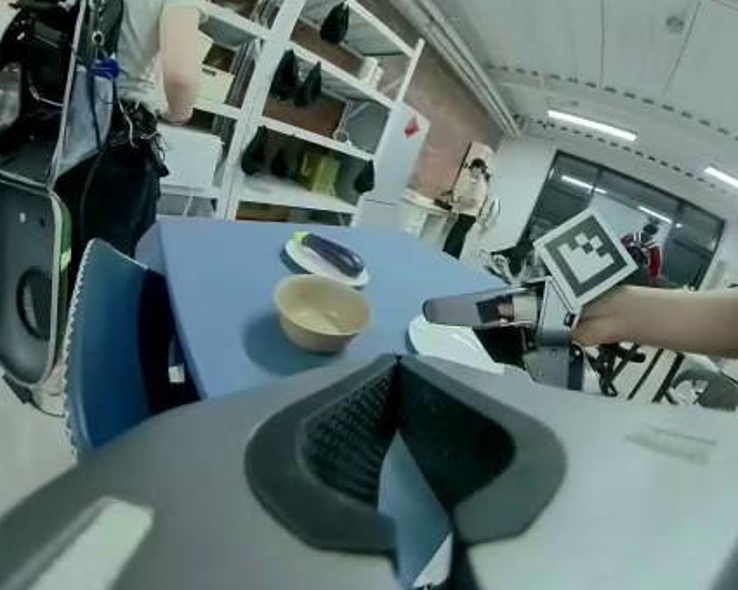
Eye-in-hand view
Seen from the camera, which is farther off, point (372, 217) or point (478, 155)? point (478, 155)
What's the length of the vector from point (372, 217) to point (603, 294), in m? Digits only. 2.09
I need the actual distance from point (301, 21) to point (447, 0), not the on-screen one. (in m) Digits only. 1.54
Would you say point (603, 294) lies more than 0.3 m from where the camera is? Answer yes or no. No
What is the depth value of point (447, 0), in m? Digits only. 1.43
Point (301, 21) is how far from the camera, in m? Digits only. 1.20
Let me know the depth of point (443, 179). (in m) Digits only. 3.56
